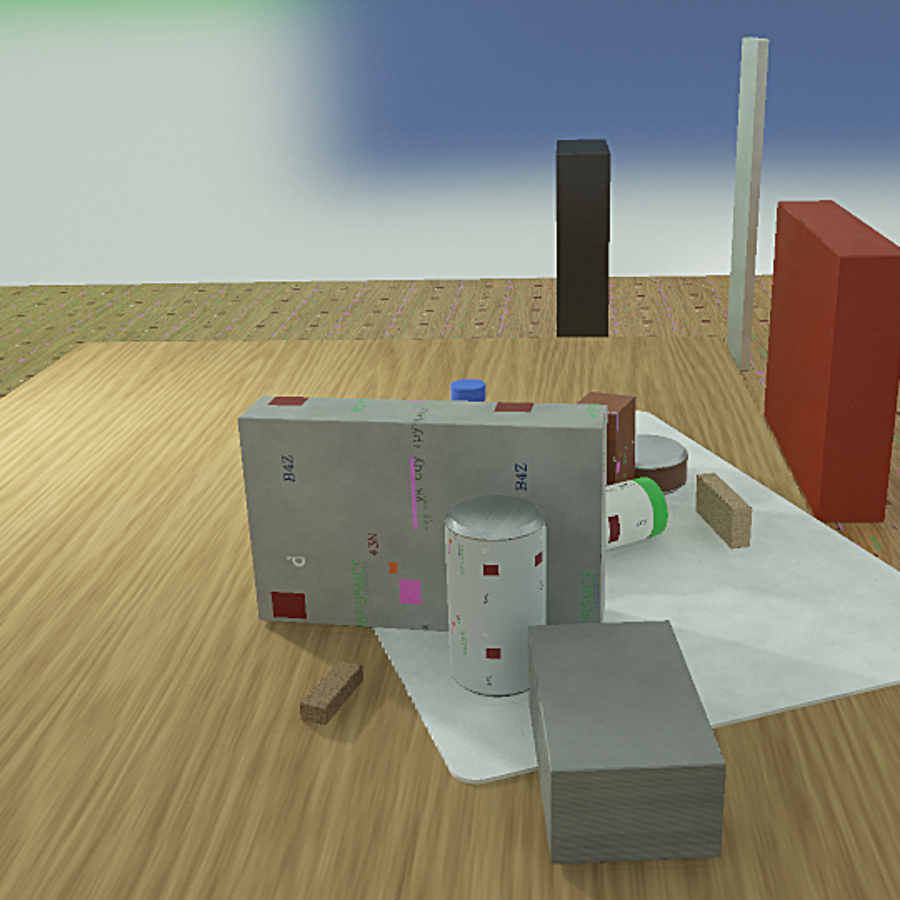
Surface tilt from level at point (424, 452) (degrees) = 90
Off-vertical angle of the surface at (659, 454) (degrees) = 89
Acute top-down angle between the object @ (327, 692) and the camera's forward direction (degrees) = 22
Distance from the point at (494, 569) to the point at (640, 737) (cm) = 15.6
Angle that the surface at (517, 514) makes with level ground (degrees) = 0
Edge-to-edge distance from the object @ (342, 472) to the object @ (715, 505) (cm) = 15.1
